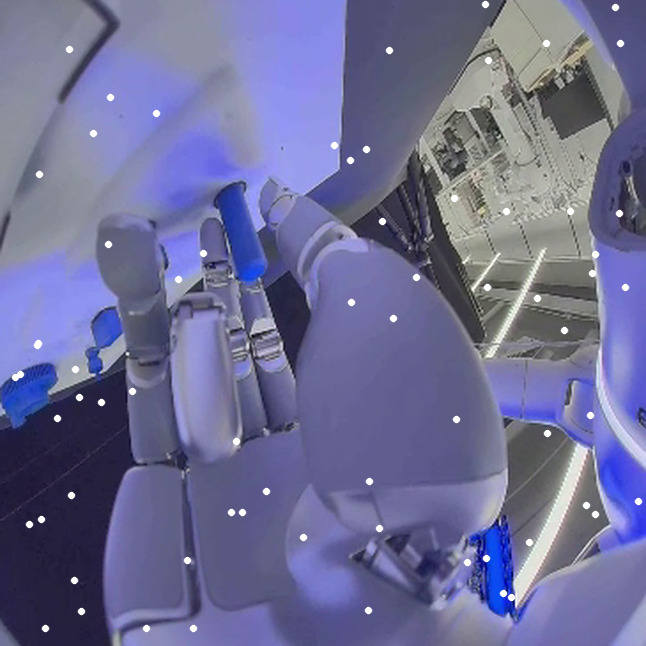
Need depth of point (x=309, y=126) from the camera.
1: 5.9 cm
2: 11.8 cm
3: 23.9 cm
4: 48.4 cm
2
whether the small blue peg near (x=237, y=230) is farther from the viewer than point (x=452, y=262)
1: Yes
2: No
2
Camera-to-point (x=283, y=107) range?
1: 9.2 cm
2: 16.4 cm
1
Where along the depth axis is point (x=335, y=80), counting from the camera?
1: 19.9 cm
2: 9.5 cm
2
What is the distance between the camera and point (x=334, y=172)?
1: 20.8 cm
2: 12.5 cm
1
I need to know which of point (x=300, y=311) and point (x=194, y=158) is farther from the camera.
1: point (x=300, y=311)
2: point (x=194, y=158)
1
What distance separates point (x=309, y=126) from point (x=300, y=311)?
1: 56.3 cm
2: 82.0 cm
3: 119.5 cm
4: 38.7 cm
1
